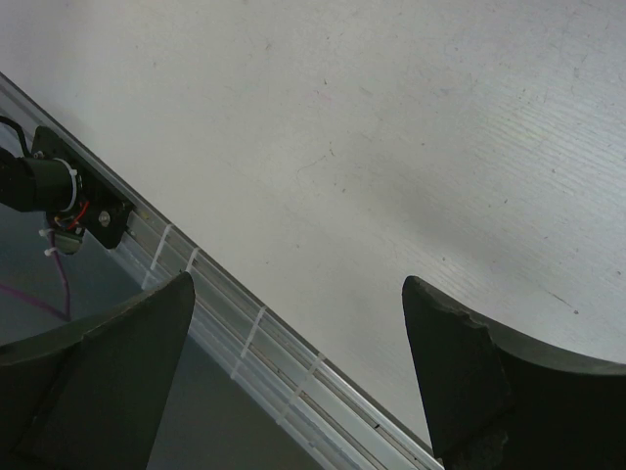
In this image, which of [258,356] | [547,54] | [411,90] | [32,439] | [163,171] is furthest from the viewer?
[163,171]

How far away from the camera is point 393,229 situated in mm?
302

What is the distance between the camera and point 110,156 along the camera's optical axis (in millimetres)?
453

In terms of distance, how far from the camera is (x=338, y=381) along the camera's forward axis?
13.48 inches

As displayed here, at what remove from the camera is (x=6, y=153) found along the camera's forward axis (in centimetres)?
38.9

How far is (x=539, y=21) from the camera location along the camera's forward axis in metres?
0.240

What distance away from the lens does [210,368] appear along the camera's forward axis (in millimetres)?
416

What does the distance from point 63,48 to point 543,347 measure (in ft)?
1.941

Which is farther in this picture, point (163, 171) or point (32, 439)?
point (163, 171)

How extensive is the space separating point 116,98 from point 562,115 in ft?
1.438

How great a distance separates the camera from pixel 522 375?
2.55 inches

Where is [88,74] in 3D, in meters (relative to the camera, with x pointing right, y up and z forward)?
(-0.269, 0.198, 0.453)

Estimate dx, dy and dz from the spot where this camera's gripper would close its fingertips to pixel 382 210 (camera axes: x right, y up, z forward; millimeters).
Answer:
(61, 41, 154)

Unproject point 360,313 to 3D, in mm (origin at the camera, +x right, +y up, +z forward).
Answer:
(40, -62, 324)

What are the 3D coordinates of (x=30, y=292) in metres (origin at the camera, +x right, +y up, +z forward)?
(-0.431, -0.078, 0.578)

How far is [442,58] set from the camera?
0.885 feet

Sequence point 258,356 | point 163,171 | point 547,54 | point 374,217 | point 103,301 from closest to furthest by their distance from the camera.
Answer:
point 547,54 < point 374,217 < point 258,356 < point 163,171 < point 103,301

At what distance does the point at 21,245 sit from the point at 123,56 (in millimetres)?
350

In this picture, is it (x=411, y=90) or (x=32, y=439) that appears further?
(x=411, y=90)

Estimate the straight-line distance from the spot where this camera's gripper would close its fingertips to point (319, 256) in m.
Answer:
0.187

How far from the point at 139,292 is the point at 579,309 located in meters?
0.436

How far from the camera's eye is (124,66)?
0.423 m

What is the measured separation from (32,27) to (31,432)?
2.028 feet

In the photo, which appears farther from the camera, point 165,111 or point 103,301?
point 103,301

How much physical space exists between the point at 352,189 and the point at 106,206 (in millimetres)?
312

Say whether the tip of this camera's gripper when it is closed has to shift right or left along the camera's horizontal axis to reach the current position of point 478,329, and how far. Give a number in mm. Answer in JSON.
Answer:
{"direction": "right", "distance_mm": 46}

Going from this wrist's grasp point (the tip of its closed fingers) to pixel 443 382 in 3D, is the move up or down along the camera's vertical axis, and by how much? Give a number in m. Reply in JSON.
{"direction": "down", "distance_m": 0.022}
